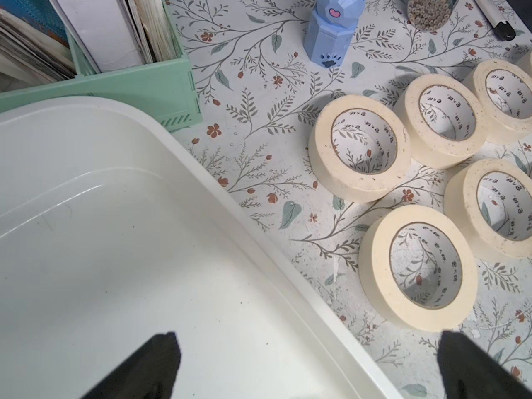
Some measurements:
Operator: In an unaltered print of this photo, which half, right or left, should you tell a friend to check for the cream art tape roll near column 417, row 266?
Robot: right
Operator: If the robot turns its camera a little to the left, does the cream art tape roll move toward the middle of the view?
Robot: no
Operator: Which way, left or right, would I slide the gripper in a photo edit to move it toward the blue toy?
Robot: right
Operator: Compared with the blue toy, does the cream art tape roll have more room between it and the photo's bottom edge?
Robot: no
